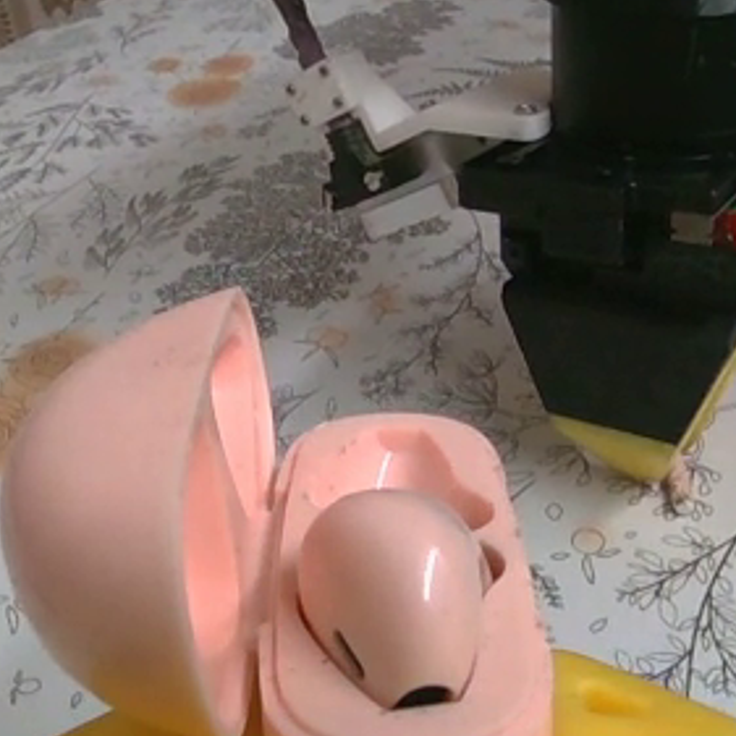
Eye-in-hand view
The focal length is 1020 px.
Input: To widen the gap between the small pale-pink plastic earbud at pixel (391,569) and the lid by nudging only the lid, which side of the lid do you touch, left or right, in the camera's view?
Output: right
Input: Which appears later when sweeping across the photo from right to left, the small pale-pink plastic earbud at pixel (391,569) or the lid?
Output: the lid
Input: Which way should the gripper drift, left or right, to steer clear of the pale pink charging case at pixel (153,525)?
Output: right
